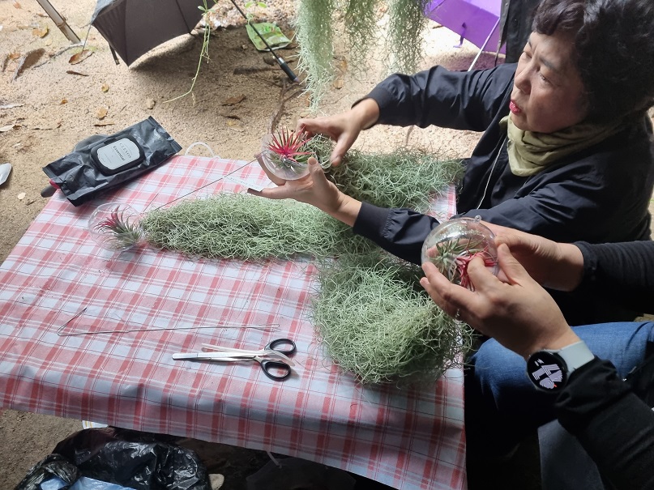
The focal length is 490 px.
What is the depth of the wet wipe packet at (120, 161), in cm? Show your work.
Opposite edges: (53, 186), (166, 131)
Physical span ≈ 28.0 cm
Span in the image = √((166 - 53)² + (186 - 131)²) = 126 px
Distance = focal length × physical span / span in the image = 490 × 28.0 / 126 = 108.9 cm
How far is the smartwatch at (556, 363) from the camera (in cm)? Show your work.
Opposite edges: (534, 385), (583, 341)
Physical span ≈ 6.1 cm
Span in the image = √((583 - 534)² + (385 - 341)²) = 66 px
Distance = focal length × physical span / span in the image = 490 × 6.1 / 66 = 45.3 cm
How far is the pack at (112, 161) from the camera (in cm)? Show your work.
Opposite edges: (52, 186), (167, 131)
Physical span ≈ 28.3 cm
Span in the image = √((167 - 52)² + (186 - 131)²) = 127 px
Distance = focal length × physical span / span in the image = 490 × 28.3 / 127 = 109.2 cm
